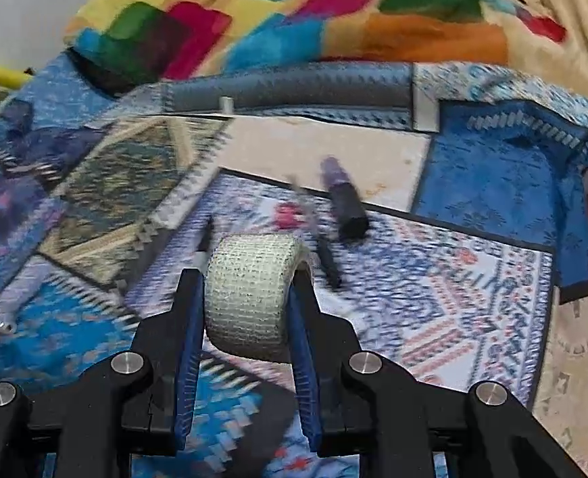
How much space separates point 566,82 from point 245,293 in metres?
0.462

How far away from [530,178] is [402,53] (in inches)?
8.19

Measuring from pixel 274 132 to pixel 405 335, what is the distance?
0.246 meters

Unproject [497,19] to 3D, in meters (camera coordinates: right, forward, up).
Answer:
(0.266, 0.427, 0.260)

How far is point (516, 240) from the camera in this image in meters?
0.302

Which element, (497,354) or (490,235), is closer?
(497,354)

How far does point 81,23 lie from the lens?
0.634 metres

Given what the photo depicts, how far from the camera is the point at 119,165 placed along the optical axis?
17.20 inches

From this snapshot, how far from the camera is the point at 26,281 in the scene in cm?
35.1

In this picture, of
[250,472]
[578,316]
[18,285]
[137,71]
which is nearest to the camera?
[250,472]

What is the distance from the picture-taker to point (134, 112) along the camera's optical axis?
65.0 centimetres

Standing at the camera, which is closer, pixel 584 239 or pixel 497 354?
pixel 497 354

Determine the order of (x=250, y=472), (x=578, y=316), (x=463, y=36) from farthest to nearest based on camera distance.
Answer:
(x=463, y=36) > (x=578, y=316) > (x=250, y=472)

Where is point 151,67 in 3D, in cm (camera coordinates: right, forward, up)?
(-23.2, 61.5, 27.9)

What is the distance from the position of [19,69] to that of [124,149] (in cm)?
102.7

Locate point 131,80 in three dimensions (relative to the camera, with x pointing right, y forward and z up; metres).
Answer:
(-0.278, 0.643, 0.271)

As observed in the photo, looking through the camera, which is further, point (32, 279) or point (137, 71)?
point (137, 71)

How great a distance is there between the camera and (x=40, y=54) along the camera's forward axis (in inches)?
44.67

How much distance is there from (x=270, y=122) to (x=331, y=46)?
5.15 inches

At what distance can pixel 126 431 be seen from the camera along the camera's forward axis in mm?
64

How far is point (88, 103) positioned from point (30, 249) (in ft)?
1.334

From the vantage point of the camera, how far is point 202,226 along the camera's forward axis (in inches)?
14.16

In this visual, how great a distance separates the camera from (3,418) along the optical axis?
5.4cm
